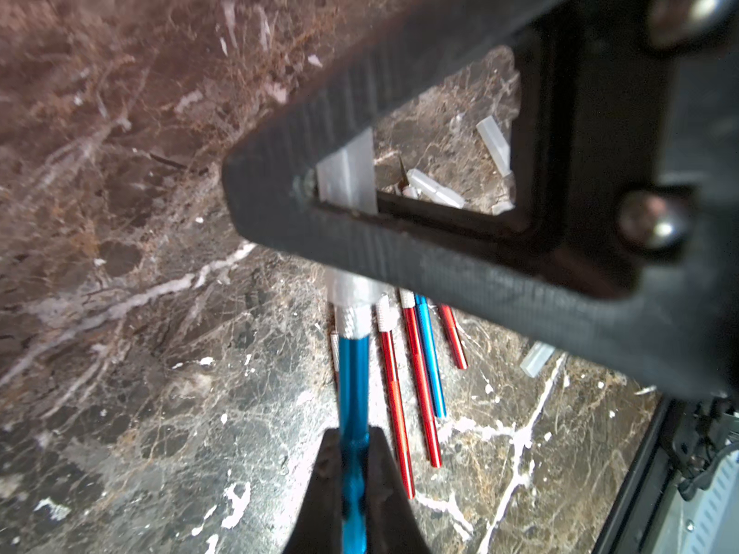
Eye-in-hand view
Now find how far the point at [68, 83] is from the point at [632, 427]. Report lengths in centimetres.

43.8 centimeters

From the camera's point of view, is the point at [263, 371] more than 30 centimeters away? Reply YES or NO.

NO

What's the camera depth reading for the point at [632, 427], in centimetres?

27.8 centimeters

